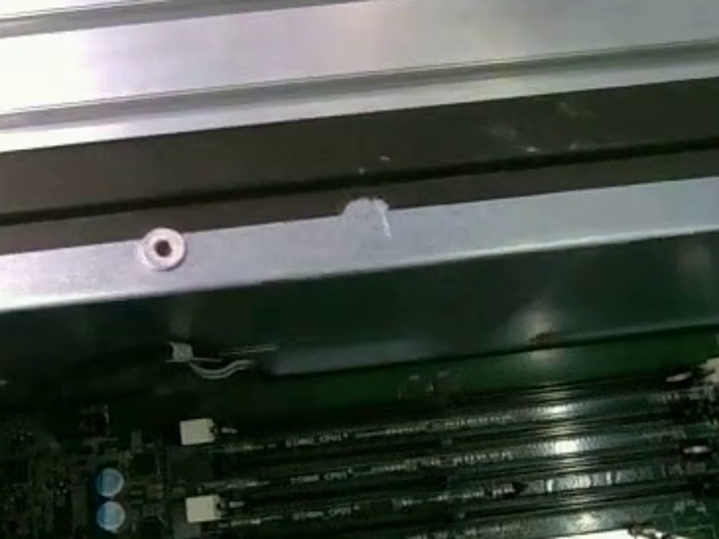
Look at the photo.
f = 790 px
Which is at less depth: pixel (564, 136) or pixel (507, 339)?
Pixel (564, 136).

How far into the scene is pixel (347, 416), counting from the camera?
9 inches.

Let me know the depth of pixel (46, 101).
11 inches.

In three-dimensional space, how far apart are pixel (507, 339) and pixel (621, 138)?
5 inches.

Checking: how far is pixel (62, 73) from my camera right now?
11 inches.

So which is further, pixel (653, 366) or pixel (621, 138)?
Pixel (653, 366).

